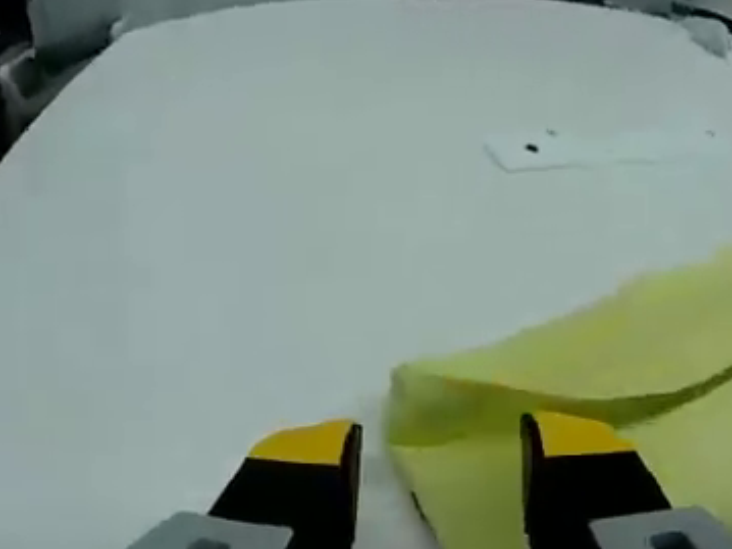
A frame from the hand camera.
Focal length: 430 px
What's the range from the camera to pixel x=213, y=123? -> Approx. 32.5 centimetres
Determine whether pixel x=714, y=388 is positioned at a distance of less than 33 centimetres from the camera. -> Yep
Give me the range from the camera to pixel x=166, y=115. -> Approx. 34.2 centimetres
